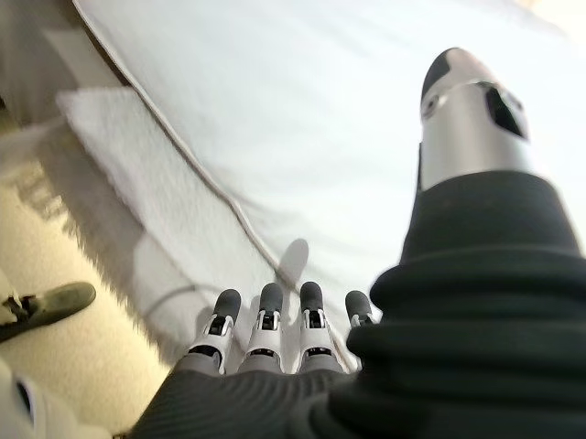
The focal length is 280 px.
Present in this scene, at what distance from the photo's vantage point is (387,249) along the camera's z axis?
0.296 meters

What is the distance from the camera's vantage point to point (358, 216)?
1.003ft

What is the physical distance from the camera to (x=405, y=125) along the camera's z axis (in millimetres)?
368

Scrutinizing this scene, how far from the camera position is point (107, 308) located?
0.561 metres

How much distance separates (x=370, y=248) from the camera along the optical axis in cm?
29.3

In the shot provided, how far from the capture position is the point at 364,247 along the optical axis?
0.959 feet

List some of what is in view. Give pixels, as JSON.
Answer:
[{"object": "white cover", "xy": [301, 110]}]
